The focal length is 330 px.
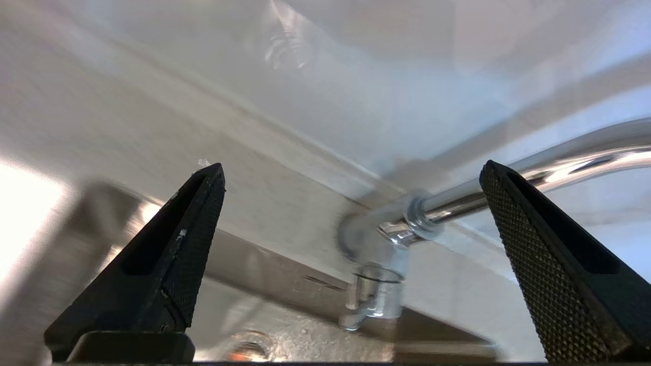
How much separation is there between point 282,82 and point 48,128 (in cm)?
19.8

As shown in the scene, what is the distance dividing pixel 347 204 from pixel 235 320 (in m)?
0.256

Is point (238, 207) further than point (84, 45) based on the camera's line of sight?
Yes

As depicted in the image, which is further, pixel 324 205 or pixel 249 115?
pixel 324 205

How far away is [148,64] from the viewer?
27.0 cm

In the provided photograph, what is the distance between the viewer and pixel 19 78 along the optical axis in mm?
269

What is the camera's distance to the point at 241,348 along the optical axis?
0.481m

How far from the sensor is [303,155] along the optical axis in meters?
0.346

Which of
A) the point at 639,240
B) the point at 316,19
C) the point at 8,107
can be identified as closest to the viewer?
the point at 316,19

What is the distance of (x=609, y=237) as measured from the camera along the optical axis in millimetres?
340

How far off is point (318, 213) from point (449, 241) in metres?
0.195

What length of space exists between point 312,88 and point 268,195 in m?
0.141

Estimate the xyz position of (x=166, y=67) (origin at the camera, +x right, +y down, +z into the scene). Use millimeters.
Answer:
(-132, -100, 271)

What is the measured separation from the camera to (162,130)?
0.315 meters

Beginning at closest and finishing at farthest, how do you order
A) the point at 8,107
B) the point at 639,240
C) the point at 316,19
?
the point at 316,19, the point at 8,107, the point at 639,240

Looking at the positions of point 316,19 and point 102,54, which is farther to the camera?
point 102,54

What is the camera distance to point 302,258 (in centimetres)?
35.2

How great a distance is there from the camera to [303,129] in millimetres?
305

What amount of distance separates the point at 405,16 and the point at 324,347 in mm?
503

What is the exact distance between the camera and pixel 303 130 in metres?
0.305

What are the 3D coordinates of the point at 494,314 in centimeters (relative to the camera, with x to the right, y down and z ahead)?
(23.4, 17.6, 45.3)

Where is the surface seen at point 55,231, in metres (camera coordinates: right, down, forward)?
(-0.220, 0.035, 0.264)

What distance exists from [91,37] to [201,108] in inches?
3.77
